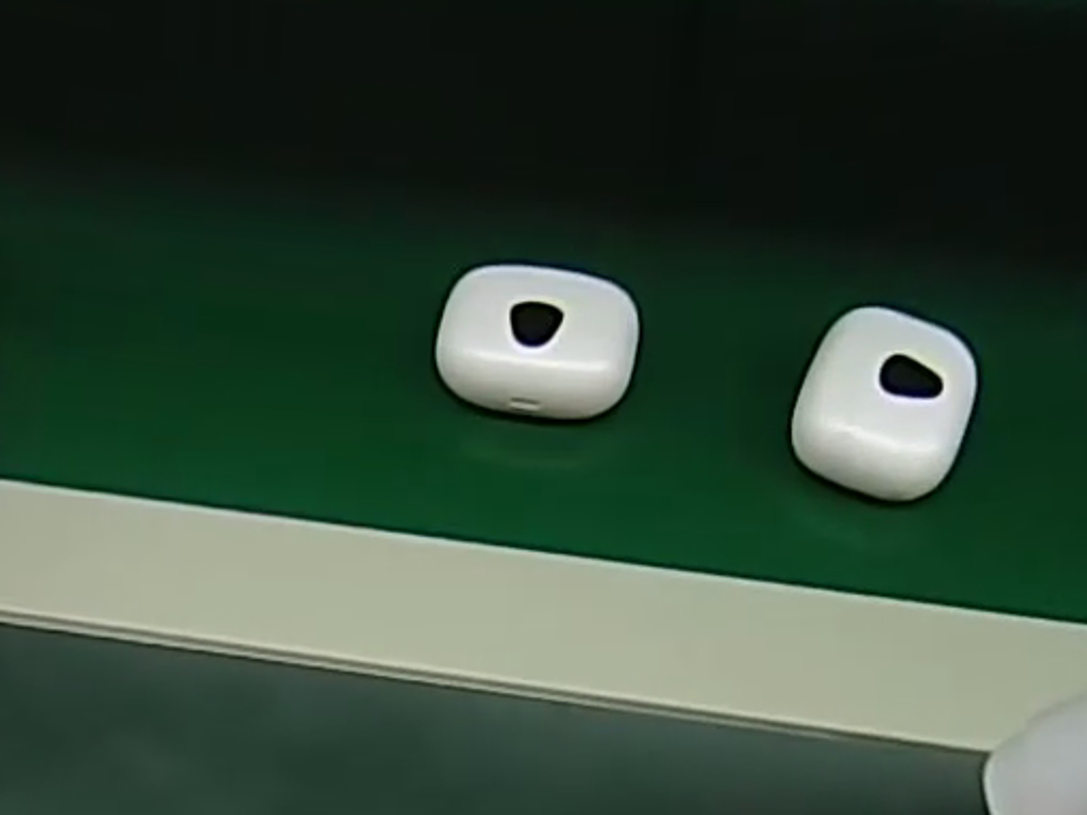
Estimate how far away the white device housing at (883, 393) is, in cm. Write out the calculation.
Opposite edges: (917, 318), (853, 492)
Physical span ≈ 5.4 cm
Span in pixels = √((917 - 853)² + (492 - 318)²) = 185 px
Focal length ≈ 1300 px
Depth = focal length · physical span / span in pixels = 1300 · 5.4 / 185 = 37.9 cm
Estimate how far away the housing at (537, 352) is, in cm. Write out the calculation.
Opposite edges: (434, 341), (640, 340)
Physical span ≈ 6.2 cm
Span in pixels = √((640 - 434)² + (341 - 340)²) = 206 px
Depth = focal length · physical span / span in pixels = 1300 · 6.2 / 206 = 39.1 cm
